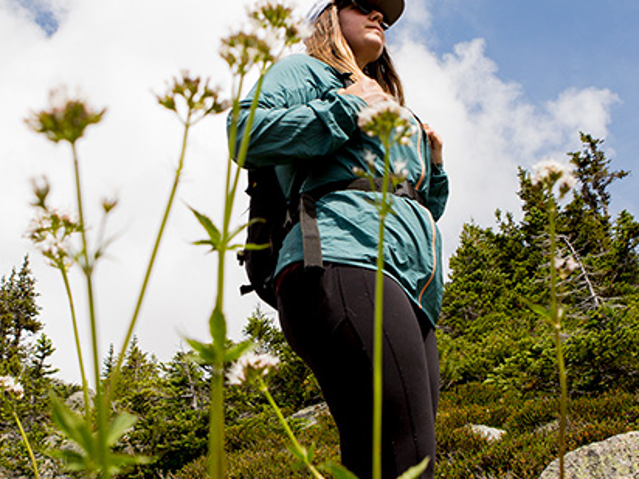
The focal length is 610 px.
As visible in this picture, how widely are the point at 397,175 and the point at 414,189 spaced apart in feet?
3.35

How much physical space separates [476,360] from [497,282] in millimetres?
5568

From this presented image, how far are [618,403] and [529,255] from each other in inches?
321

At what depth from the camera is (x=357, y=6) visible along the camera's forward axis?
280 centimetres

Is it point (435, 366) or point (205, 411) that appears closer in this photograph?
point (435, 366)

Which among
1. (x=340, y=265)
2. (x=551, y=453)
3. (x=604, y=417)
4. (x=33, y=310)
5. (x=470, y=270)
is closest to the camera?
(x=340, y=265)

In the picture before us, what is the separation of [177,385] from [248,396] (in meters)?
1.73

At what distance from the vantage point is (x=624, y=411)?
623 centimetres

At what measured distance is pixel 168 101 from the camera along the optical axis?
1072 millimetres

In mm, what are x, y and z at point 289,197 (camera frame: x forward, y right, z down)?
(2081, -107, -146)

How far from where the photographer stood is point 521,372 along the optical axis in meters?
6.76

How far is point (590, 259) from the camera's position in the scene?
8335mm

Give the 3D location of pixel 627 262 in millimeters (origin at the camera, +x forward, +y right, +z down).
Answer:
(13680, 6470, 458)

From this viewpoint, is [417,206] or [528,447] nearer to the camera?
[417,206]

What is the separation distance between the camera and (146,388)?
9688 millimetres

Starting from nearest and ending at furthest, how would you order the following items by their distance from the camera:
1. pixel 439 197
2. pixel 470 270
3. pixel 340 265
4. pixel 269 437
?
pixel 340 265 → pixel 439 197 → pixel 269 437 → pixel 470 270

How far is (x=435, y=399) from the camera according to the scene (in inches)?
76.3

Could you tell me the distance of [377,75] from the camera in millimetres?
2989

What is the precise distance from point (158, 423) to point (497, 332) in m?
5.71

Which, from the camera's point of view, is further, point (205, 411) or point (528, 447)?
point (205, 411)

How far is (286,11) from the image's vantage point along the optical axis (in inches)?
45.8

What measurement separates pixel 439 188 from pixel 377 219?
768 mm

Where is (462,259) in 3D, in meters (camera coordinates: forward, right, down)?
(16.97, 3.82, 0.51)
